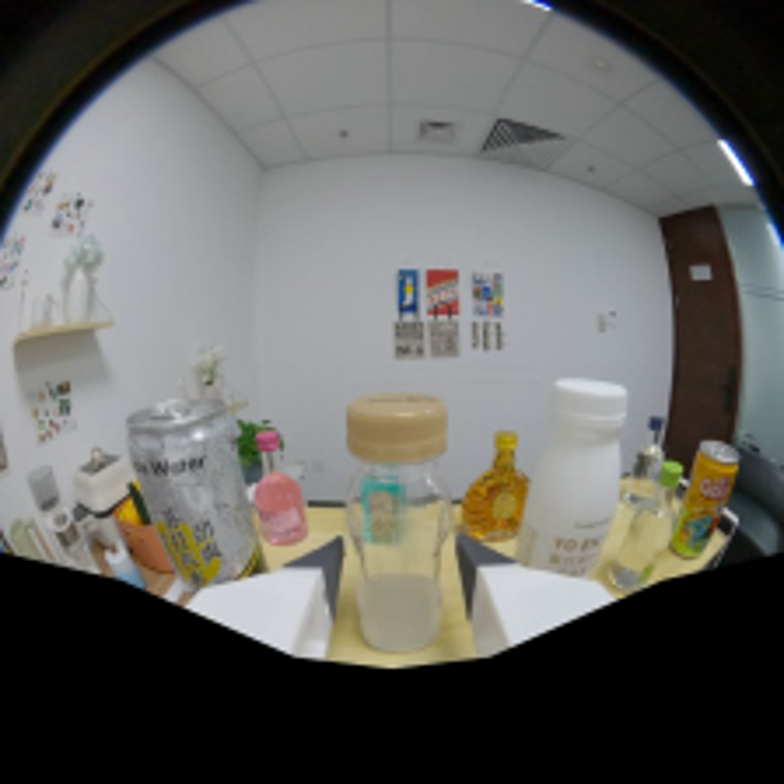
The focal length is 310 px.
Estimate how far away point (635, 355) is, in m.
1.907
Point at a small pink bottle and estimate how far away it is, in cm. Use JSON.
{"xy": [278, 495], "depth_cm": 22.5}
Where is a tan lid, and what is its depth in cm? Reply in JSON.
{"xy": [386, 425], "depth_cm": 10.1}
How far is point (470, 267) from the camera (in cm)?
181.6
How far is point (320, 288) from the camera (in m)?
1.843
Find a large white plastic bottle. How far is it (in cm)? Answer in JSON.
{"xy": [572, 498], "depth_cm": 11.4}
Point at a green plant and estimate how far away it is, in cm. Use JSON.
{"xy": [246, 446], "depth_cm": 125.2}
